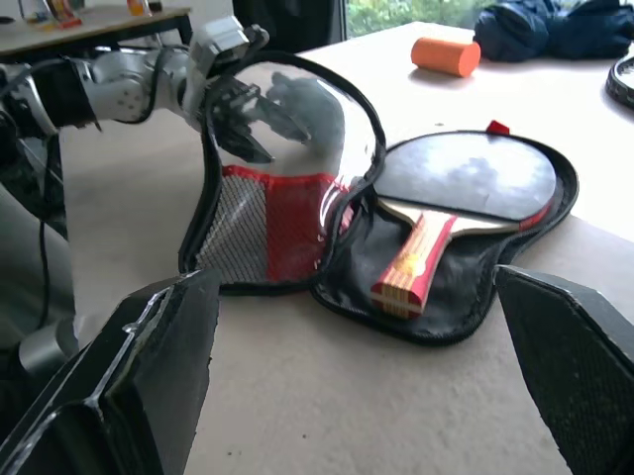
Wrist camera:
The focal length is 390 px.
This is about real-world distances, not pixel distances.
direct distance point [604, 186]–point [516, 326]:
26.6 cm
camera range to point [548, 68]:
52.0 cm
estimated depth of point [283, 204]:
29.9 cm
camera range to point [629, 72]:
43.5 cm
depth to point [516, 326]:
9.2 cm
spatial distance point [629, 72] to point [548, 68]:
10.3 cm
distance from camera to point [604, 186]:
28.8 cm
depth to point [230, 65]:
33.9 cm
